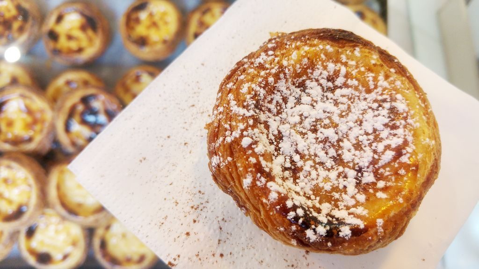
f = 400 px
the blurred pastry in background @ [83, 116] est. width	7.0 centimetres.
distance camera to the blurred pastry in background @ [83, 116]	40.2 centimetres.
